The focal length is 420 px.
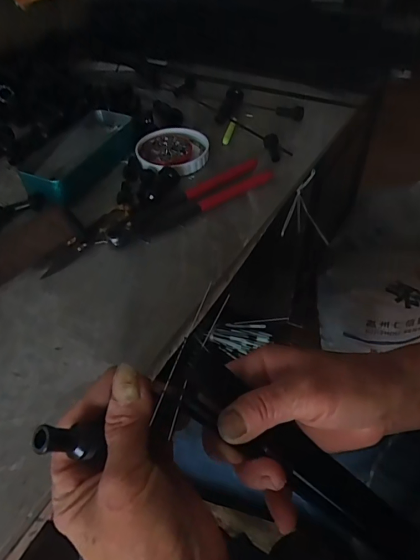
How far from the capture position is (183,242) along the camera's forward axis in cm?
42.6

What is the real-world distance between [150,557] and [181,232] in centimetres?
30.6

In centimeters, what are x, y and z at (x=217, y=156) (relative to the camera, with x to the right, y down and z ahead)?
(1.0, -15.8, 53.1)

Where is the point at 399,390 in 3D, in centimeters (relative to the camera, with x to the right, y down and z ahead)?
(11.5, 6.7, 25.3)

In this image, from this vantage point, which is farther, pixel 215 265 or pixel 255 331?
pixel 255 331

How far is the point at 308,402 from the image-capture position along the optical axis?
235 millimetres

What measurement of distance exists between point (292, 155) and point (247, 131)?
7.7 centimetres

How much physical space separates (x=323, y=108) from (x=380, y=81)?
1.556 feet

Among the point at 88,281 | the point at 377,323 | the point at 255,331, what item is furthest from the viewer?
the point at 255,331

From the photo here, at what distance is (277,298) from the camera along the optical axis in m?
1.101

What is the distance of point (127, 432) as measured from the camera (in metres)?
0.214

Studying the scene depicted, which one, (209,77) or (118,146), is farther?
(209,77)

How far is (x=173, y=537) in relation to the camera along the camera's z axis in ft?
0.614

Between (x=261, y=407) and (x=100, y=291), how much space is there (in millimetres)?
206

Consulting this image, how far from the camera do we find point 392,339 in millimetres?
1042

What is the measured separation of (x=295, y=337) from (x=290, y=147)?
78.3 centimetres

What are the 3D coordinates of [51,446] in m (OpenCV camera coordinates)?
(-0.077, 0.081, 0.202)

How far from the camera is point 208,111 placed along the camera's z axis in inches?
23.02

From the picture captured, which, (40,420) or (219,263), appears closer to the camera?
(40,420)

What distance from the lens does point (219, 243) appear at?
42.1 centimetres

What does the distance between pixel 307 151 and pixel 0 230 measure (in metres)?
0.378

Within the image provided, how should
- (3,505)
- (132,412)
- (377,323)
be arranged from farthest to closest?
(377,323)
(3,505)
(132,412)

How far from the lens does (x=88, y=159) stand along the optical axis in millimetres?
496
